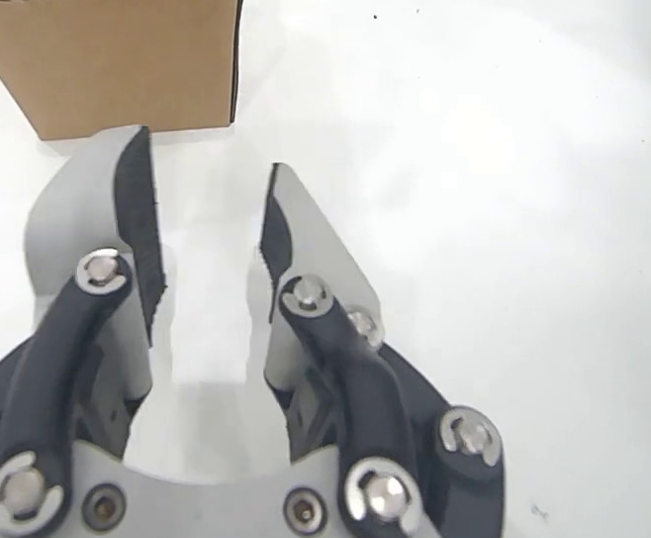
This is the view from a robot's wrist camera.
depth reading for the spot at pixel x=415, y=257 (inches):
7
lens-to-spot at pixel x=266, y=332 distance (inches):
7
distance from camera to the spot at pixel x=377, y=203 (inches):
8
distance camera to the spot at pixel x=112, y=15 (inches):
5
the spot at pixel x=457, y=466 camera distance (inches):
3
